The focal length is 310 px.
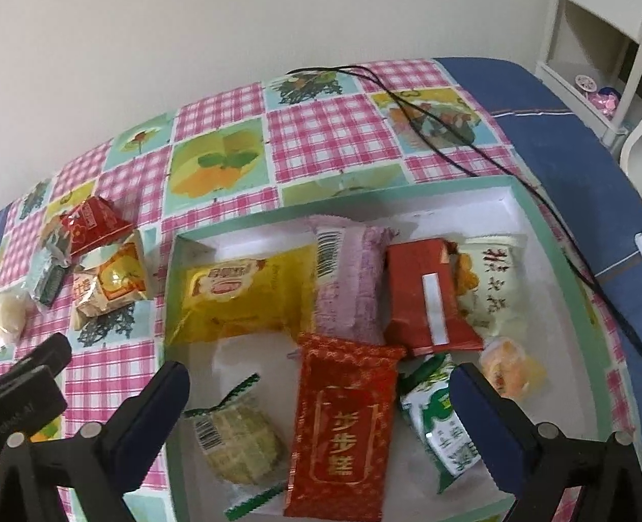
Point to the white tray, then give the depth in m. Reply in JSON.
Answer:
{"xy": [565, 279], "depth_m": 0.181}

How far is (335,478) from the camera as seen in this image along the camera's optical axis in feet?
0.474

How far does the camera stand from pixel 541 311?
191 millimetres

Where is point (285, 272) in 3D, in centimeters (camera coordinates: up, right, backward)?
(-0.7, -2.2, -19.2)

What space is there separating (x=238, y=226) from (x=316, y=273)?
0.271 feet

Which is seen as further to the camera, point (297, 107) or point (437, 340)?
point (297, 107)

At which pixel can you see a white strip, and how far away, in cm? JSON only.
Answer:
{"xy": [428, 300], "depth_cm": 17.6}

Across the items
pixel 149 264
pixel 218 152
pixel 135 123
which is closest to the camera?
pixel 149 264

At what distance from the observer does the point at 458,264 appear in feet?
0.652

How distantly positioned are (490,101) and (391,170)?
0.202m

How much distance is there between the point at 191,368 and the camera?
0.682 ft

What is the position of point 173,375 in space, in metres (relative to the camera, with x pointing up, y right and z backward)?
(-0.037, -0.048, -0.090)

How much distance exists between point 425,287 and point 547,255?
0.118m

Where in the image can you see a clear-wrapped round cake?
[240,437]

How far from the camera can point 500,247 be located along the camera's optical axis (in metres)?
0.203

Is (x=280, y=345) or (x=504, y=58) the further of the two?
(x=504, y=58)

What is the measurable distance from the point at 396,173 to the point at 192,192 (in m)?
0.201

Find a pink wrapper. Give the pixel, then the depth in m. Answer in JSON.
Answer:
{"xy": [352, 284], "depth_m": 0.186}

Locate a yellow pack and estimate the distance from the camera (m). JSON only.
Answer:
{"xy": [245, 295], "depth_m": 0.178}

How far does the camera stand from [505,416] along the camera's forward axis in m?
0.068

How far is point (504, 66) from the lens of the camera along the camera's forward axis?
1.252 ft

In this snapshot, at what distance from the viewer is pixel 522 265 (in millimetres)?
211

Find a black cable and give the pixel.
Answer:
(478, 153)
